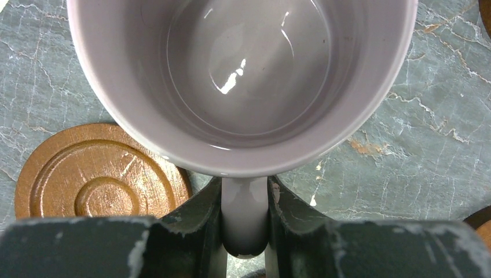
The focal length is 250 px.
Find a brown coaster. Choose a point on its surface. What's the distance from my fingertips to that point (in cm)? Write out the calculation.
Where the fingertips would meet: at (246, 171), depth ≈ 14.9 cm
Brown coaster: at (92, 175), depth ≈ 15.7 cm
Forward = object depth - fingertip depth = 15.7 - 14.9 = 0.8 cm
Right of the fingertips ≈ -9.7 cm
Down from the fingertips ≈ 0.4 cm
Straight-line distance = √(forward² + right² + down²) = √(0.8² + (-9.7)² + 0.4²) = 9.7 cm
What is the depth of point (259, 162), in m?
0.079
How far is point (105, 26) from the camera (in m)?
0.082
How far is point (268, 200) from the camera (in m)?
0.093
